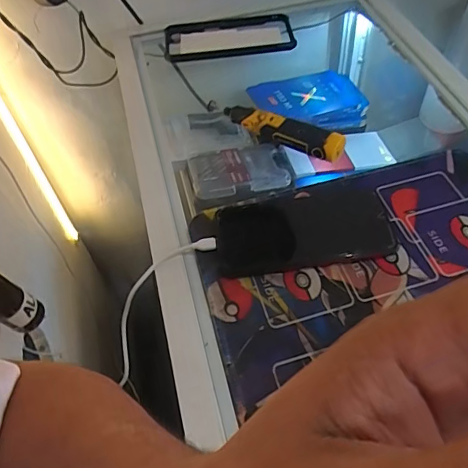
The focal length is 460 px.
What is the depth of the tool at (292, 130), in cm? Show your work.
Opposite edges: (223, 113), (344, 148)
Real span parallel to the image plane ≈ 13.4 cm
Apparent span = √((344 - 223)² + (148 - 113)²) = 126 px
Depth = focal length × real span / apparent span = 460 × 13.4 / 126 = 48.9 cm
